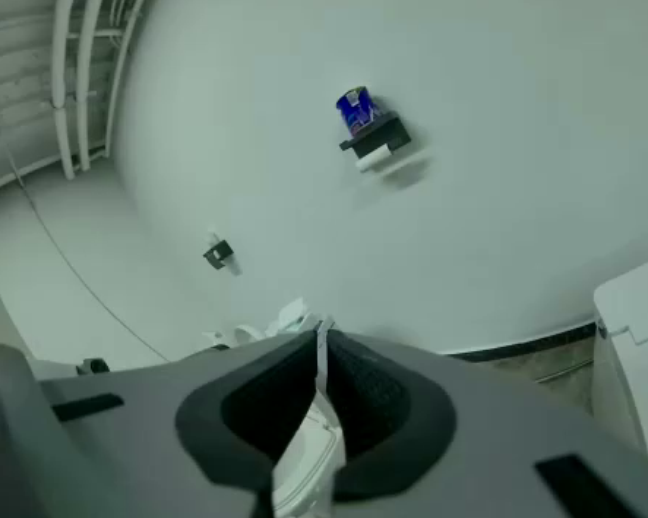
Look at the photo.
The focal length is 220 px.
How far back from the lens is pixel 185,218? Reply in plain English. Approximately 54.5 inches.
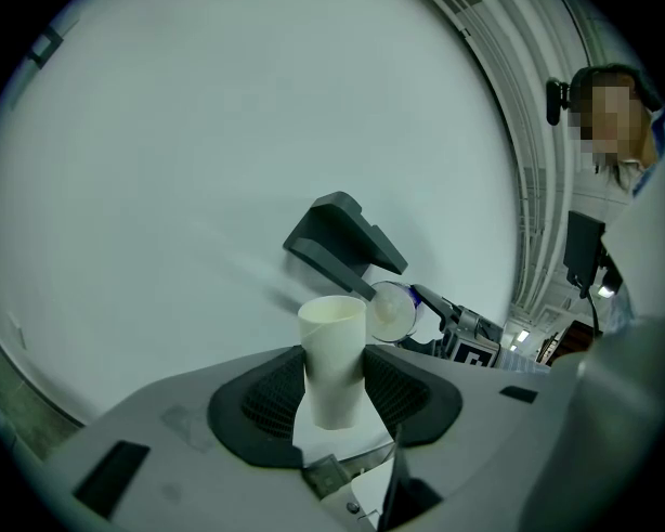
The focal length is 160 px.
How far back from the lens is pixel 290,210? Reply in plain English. Approximately 9.6 inches.
